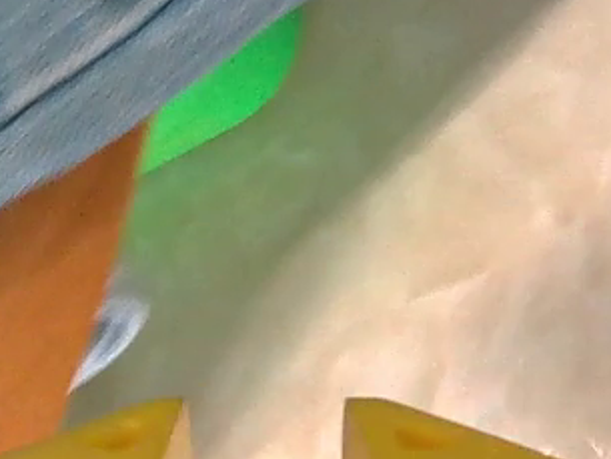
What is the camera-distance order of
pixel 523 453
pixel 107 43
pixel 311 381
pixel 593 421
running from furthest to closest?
pixel 311 381
pixel 593 421
pixel 107 43
pixel 523 453

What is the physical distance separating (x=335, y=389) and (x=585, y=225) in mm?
82

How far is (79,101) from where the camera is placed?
0.12 m

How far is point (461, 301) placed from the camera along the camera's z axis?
0.22 meters

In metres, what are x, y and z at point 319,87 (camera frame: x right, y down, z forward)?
(0.004, -0.044, 0.240)

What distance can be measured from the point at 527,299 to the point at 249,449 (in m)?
0.09

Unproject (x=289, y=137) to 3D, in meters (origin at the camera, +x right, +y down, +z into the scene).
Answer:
(-0.005, -0.029, 0.244)

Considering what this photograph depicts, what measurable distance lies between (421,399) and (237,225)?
76mm

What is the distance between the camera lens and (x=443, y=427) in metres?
0.09

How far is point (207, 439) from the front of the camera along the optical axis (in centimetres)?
24.9

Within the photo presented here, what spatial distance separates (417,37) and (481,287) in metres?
0.07

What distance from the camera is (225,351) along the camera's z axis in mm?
249

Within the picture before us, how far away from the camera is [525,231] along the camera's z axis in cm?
21.1

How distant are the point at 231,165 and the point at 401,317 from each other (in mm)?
73

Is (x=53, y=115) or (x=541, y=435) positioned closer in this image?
(x=53, y=115)

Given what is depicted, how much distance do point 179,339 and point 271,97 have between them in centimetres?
8.3

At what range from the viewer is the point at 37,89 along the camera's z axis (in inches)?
4.76

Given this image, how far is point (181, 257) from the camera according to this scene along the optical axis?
0.848ft

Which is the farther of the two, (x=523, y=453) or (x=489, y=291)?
(x=489, y=291)

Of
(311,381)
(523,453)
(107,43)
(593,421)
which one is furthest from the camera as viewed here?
(311,381)

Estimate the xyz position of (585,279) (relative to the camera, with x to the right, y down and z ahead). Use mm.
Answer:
(70, 12, 203)

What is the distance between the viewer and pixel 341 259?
23.3 cm
